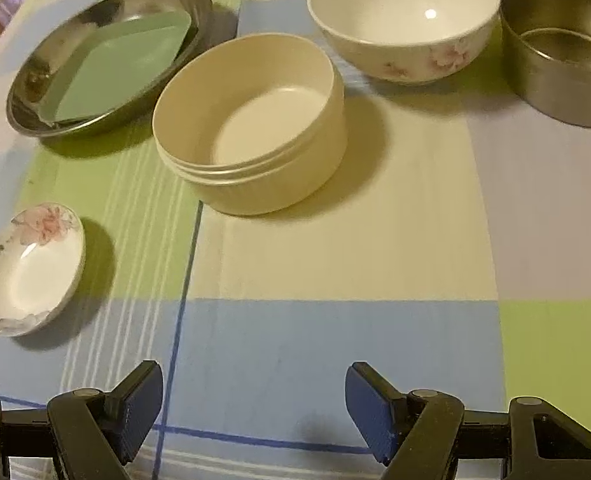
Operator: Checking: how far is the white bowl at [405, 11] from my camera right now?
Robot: 12.1 inches
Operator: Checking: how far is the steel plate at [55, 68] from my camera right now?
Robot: 16.7 inches
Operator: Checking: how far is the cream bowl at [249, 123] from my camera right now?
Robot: 13.0 inches
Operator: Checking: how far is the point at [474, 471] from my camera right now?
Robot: 6.9 inches
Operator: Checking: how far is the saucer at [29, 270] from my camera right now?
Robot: 12.3 inches
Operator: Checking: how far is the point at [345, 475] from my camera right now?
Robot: 8.0 inches
